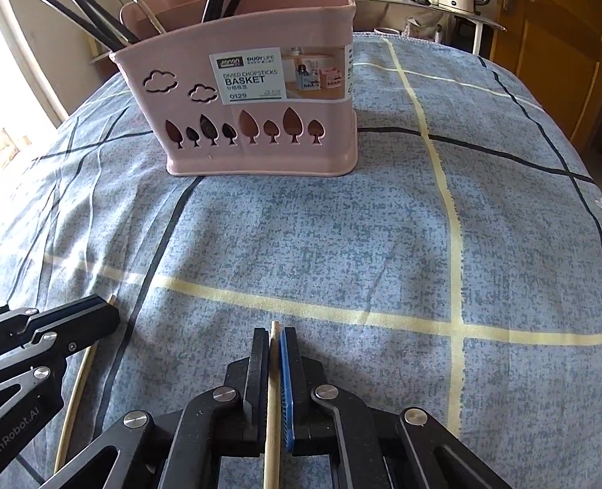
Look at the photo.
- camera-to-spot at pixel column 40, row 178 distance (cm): 24.4
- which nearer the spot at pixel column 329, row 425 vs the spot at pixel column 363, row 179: spot at pixel column 329, row 425
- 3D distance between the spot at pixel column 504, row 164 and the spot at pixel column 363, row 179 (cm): 12.9
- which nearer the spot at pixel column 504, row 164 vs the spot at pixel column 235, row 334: spot at pixel column 235, row 334
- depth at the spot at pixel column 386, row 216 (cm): 15.9
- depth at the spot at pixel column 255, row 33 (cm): 11.3
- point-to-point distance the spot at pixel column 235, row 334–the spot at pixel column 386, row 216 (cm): 10.4
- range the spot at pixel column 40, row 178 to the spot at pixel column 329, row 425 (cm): 40.6
